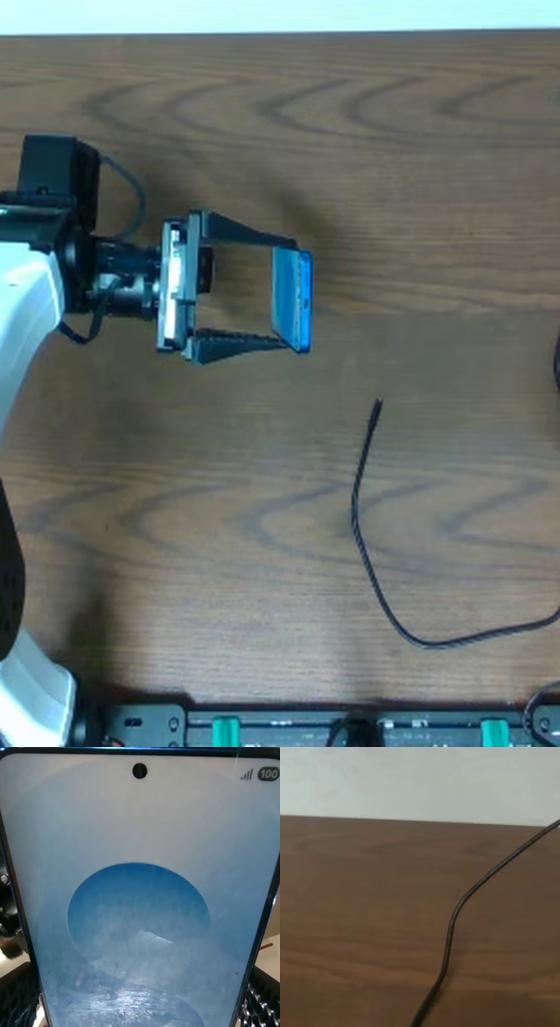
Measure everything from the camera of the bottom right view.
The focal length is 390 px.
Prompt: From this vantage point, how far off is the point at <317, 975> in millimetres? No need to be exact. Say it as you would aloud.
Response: three hundred forty-three millimetres

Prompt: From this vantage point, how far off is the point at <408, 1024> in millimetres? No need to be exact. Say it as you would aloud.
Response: three hundred millimetres

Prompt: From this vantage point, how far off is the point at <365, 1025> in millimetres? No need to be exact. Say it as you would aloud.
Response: three hundred millimetres

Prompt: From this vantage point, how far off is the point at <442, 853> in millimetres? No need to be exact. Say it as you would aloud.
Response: five hundred thirty-four millimetres

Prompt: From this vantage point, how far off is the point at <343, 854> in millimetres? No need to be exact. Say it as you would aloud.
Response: five hundred thirty-four millimetres

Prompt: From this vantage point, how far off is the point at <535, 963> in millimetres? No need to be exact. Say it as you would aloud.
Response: three hundred fifty-one millimetres

